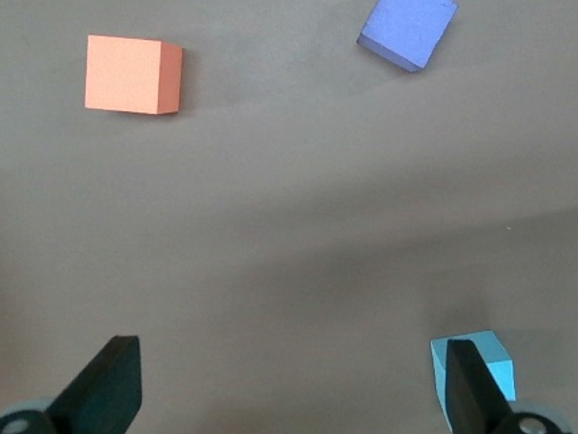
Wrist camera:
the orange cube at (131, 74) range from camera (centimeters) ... 42
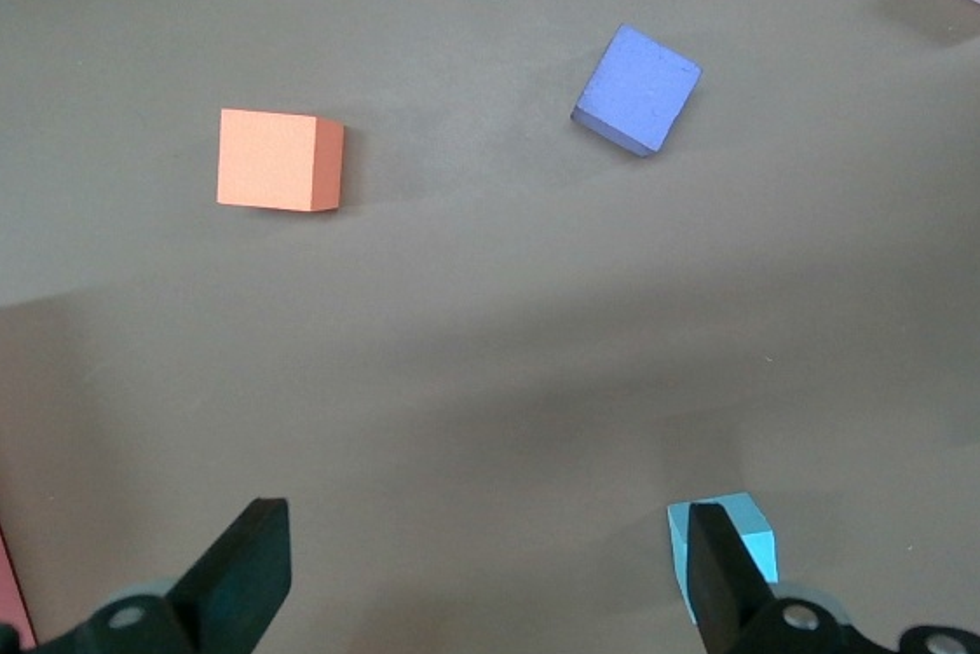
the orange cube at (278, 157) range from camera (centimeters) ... 42
